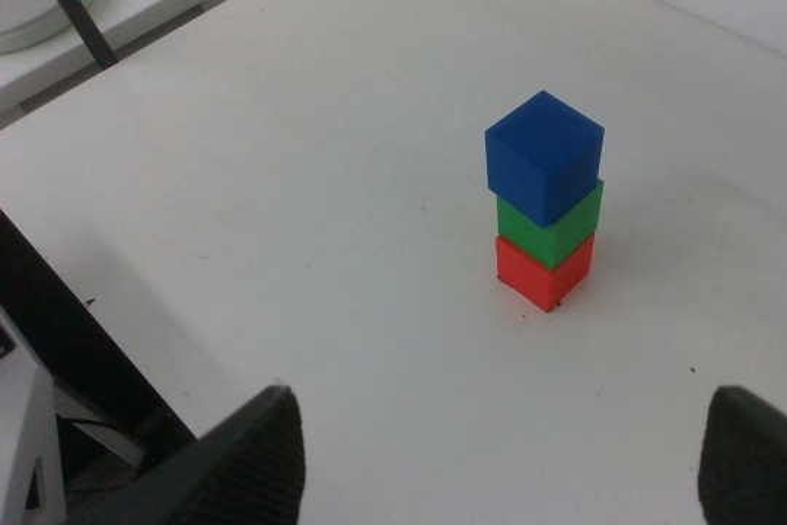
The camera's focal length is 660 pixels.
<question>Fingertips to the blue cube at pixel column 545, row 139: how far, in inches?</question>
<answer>10.9</answer>
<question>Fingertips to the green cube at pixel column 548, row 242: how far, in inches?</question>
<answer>12.0</answer>
